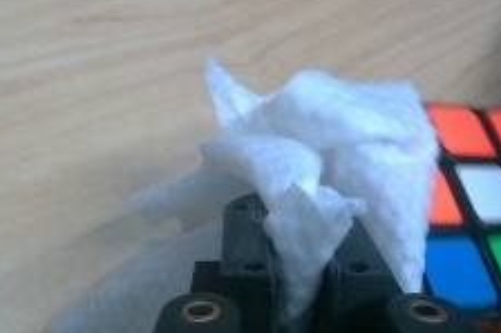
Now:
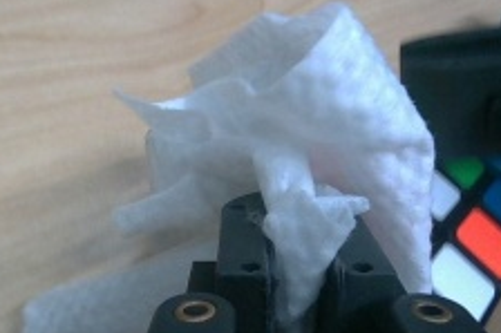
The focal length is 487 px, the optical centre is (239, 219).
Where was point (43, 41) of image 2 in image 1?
[118, 21]
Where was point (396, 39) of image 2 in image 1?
out of view
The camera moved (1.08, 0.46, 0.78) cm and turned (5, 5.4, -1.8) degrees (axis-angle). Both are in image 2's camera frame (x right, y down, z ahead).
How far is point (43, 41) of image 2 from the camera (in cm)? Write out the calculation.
In image 1: (118, 21)
Lens distortion: small
With the camera's turn undone = (118, 21) rotated by (-5, -5.4, 1.8) degrees = (78, 60)
Disparity in x = 78 − 43 = 35 px
Pixels from centre = 78 − 239 = -161 px
Depth = (focal length × move right − pixels from centre × move ahead) ÷ disparity = (487 × 1.08 − (-161) × 0.78) ÷ 35 = (525.96 − (-125.58)) ÷ 35 = 651.54 ÷ 35 = 18.6 cm
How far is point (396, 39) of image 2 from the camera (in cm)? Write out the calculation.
In image 1: out of view, so can't triangulate
Depth by eye ≈ 28.8 cm
